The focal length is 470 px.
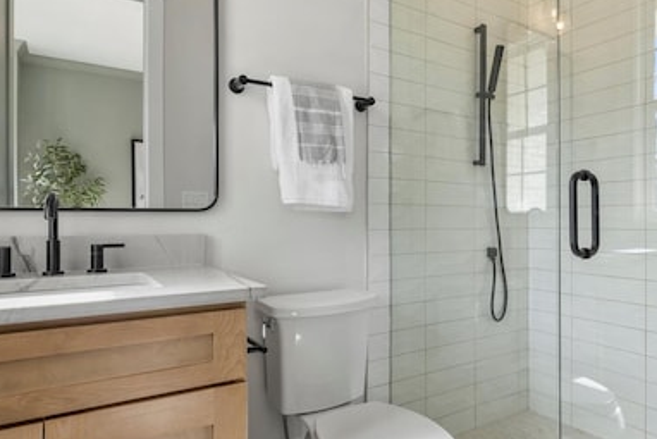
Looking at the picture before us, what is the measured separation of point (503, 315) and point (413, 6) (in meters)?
1.32

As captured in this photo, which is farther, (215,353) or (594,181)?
(594,181)

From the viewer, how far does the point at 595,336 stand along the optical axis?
1.74 meters

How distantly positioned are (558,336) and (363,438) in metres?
0.97

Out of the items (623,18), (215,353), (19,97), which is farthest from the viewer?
(623,18)

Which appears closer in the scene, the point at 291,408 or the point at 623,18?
the point at 291,408

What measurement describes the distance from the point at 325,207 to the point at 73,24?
92cm

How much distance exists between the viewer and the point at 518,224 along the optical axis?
1.87m

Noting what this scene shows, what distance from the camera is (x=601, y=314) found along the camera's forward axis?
1.74 metres

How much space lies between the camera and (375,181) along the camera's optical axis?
6.20 ft

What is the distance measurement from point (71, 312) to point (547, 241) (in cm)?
159

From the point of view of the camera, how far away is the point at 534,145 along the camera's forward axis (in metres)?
1.75

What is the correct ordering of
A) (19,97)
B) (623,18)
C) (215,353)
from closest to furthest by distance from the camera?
1. (215,353)
2. (19,97)
3. (623,18)

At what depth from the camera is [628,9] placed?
1741 millimetres

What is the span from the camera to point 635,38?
1736 mm

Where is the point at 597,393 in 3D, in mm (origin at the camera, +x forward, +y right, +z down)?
(1639, 952, 612)

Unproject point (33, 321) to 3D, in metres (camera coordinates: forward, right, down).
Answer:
(0.85, -0.51, 0.18)

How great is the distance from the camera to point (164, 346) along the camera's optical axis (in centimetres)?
97

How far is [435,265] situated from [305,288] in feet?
1.82

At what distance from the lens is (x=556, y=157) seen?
1677 mm

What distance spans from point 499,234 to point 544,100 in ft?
1.78

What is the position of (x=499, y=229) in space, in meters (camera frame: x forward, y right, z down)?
(1.90, 0.70, 0.04)

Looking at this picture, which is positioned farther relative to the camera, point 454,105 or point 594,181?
point 454,105
